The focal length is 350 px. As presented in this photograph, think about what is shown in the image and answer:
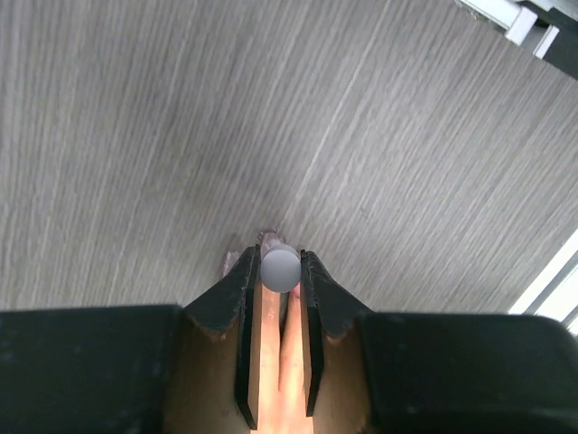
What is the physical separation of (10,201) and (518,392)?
202mm

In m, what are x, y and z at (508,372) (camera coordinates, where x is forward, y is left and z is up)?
(0.031, -0.019, -0.014)

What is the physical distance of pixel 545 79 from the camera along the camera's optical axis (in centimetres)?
16.0

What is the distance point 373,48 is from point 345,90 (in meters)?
0.020

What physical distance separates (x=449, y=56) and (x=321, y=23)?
0.058m

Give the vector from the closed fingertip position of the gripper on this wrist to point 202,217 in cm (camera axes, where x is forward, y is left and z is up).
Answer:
(2.5, 4.0, 1.8)

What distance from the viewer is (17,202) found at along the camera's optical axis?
16.4 centimetres

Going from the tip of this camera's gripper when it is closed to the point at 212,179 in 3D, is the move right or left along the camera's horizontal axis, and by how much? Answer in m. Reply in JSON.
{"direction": "left", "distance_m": 0.034}

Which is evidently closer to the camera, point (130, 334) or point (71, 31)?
point (130, 334)

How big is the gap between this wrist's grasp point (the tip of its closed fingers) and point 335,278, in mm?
56

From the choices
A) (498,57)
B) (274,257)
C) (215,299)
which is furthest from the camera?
(498,57)

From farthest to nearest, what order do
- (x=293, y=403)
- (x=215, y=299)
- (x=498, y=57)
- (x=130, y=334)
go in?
(x=293, y=403), (x=498, y=57), (x=215, y=299), (x=130, y=334)

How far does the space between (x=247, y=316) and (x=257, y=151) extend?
0.097 m

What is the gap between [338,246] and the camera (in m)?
0.187

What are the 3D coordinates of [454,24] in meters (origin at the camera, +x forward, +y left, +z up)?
(0.148, -0.070, 0.081)

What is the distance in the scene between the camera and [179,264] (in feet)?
0.604

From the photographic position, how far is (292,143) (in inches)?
6.43

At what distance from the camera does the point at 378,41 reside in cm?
14.9

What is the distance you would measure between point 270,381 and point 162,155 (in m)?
0.129

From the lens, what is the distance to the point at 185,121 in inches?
6.13

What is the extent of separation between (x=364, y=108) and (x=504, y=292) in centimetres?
14.2

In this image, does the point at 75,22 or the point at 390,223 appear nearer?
the point at 75,22

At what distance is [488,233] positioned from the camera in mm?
192

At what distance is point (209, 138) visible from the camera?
16.0 cm

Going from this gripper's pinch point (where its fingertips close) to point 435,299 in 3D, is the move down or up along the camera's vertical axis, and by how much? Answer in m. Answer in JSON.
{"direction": "down", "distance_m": 0.031}

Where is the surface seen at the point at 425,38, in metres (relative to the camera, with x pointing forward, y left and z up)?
(0.150, -0.058, 0.076)

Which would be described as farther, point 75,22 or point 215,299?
point 75,22
